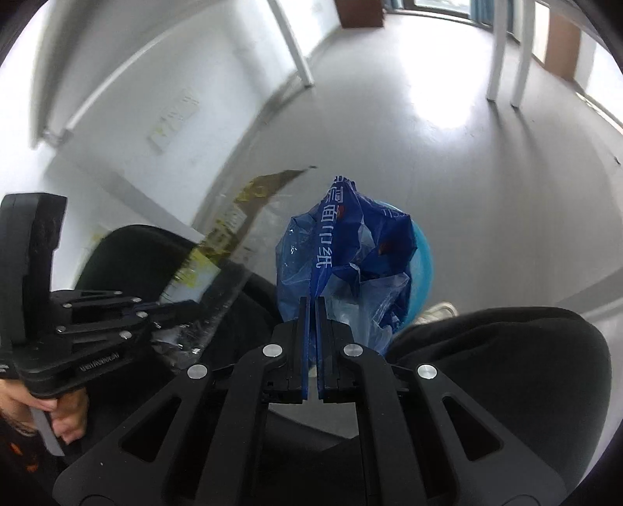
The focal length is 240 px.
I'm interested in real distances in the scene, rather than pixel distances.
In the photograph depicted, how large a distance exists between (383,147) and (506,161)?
1.662ft

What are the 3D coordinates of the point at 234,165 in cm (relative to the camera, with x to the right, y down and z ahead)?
(-32.7, -35.3, 95.6)

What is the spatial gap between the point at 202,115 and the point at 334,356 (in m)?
0.938

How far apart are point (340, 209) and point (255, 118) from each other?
3.597ft

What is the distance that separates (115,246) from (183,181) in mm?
621

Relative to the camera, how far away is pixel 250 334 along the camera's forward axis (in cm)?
33.4

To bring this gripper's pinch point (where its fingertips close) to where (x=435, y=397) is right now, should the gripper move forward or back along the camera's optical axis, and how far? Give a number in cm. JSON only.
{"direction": "back", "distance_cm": 7.6}

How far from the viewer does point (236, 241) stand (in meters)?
0.183

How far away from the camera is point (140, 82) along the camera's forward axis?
1.502ft

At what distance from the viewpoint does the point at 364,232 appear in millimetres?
137

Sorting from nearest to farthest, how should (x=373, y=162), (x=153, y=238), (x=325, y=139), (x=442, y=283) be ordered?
(x=153, y=238)
(x=442, y=283)
(x=373, y=162)
(x=325, y=139)

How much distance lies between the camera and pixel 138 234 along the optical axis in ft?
0.793

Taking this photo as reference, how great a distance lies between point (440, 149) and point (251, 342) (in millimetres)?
863

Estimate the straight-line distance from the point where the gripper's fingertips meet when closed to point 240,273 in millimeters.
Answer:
84

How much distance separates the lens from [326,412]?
0.517 metres

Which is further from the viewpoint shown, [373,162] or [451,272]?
[373,162]

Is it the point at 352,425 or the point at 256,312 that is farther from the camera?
the point at 352,425

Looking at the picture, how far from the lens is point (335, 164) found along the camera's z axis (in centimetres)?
83.4

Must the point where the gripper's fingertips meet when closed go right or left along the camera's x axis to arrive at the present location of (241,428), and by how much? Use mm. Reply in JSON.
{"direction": "left", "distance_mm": 18}

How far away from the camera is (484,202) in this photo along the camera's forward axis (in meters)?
0.614

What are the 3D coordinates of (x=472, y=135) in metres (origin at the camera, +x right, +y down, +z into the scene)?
(0.655, -0.451, 0.723)

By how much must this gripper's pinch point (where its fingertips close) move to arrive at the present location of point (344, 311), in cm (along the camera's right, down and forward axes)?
(1.8, -0.1, 0.0)

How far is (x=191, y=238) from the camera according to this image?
0.646 m

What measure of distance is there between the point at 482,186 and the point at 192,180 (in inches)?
40.39

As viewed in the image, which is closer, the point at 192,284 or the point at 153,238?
the point at 192,284

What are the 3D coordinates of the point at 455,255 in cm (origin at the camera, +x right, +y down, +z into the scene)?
(41.0, 2.2, 58.7)

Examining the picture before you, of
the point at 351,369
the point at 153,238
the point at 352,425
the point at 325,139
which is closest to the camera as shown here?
the point at 351,369
